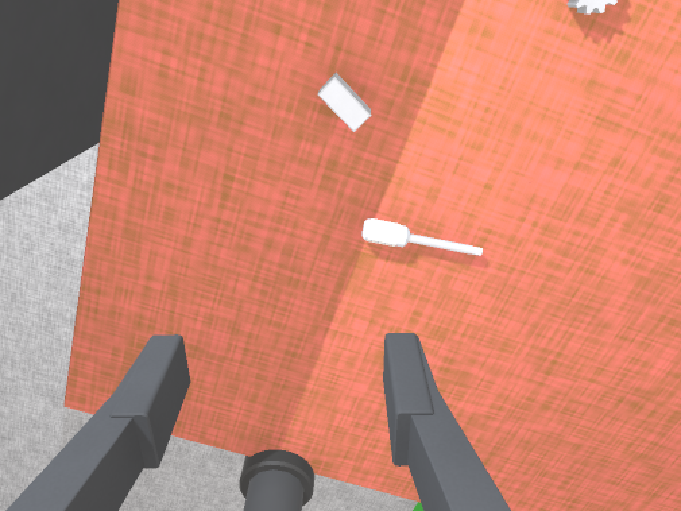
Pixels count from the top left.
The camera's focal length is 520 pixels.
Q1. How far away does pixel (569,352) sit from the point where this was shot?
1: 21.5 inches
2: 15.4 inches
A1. 1

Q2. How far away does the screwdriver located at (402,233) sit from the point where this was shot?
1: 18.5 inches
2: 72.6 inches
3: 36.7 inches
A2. 1

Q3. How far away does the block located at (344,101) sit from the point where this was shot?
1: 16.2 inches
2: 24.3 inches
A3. 1

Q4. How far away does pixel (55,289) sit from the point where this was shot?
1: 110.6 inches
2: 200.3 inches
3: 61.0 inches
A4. 3

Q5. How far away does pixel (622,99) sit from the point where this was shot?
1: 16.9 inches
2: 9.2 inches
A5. 1

